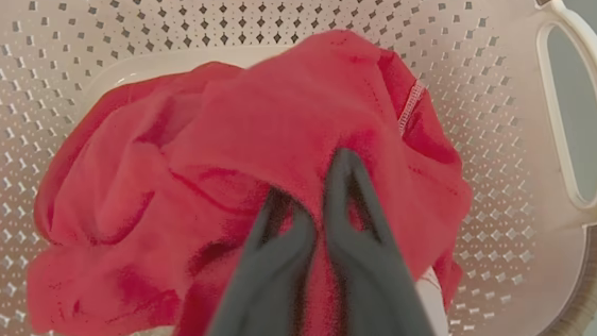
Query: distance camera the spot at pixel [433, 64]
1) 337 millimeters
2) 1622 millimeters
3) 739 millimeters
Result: 1
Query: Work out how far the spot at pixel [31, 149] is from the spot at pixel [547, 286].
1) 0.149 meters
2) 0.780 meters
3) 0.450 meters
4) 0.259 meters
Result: 4
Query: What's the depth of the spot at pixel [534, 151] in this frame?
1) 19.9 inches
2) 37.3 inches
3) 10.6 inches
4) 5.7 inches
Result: 3
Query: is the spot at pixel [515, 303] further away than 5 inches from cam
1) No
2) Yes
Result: 2
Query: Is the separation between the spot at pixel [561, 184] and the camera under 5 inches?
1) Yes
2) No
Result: 2
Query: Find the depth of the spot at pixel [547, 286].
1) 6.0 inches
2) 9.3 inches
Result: 2
